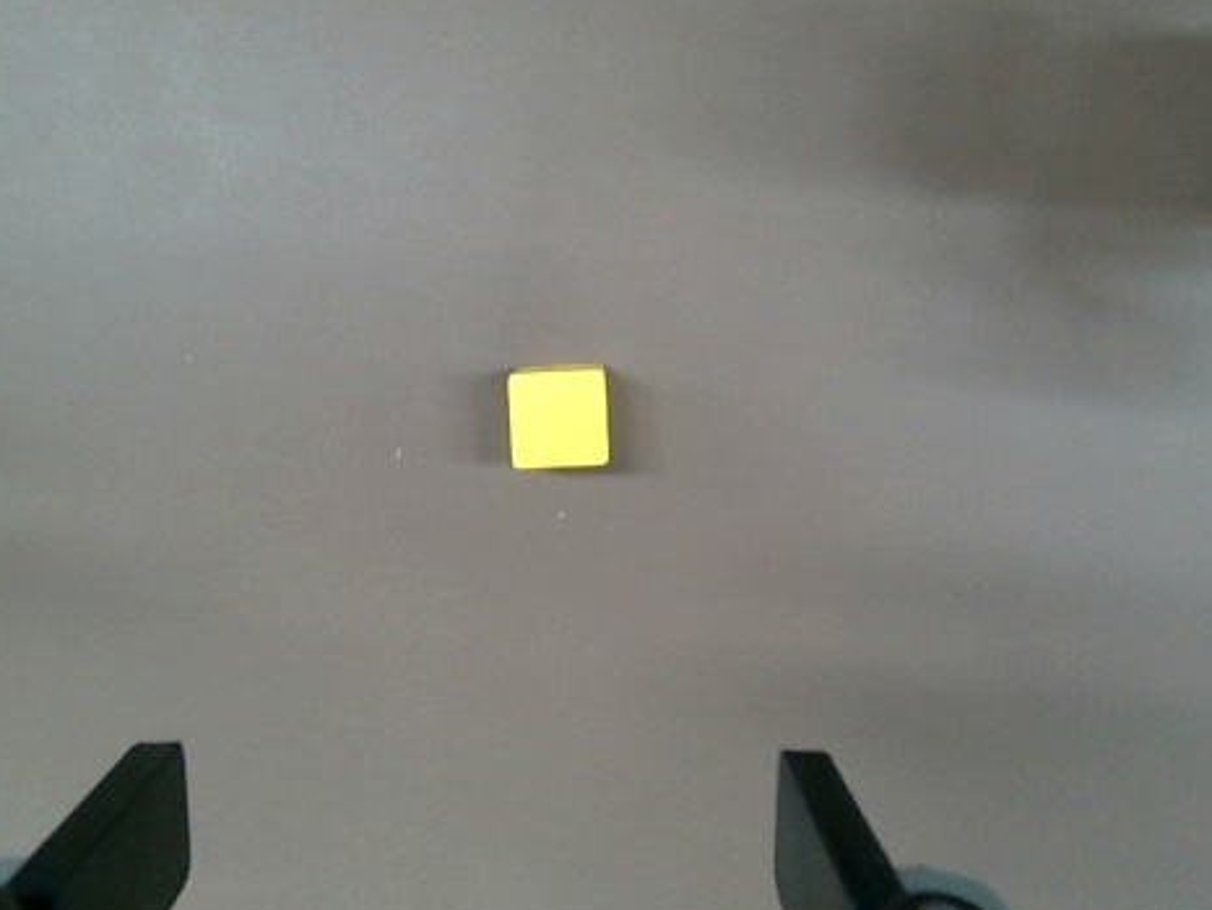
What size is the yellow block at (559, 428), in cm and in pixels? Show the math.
Actual size ~ 5.0 cm
Opposite edges: (556, 369), (561, 467)
Apparent size = sqrt((561 - 556)**2 + (467 - 369)**2) = 98 px
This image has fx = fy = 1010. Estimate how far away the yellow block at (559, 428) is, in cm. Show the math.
Distance from the camera = focal length * actual size / apparent size = 1010 * 5.0 / 98 = 51.5 cm
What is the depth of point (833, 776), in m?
0.13
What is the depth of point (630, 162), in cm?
54.4
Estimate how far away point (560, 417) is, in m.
0.51
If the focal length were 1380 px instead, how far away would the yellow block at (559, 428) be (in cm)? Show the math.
Distance from the camera = focal length * actual size / apparent size = 1380 * 5.0 / 98 = 70.4 cm
